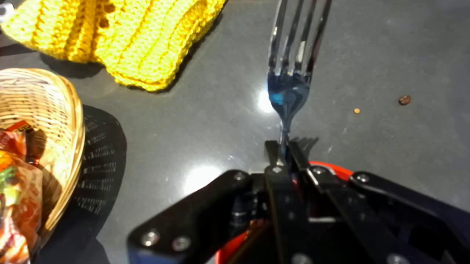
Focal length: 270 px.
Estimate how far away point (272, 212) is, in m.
0.091
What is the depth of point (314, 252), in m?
0.071
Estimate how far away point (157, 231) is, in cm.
8.7
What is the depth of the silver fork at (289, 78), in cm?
15.1
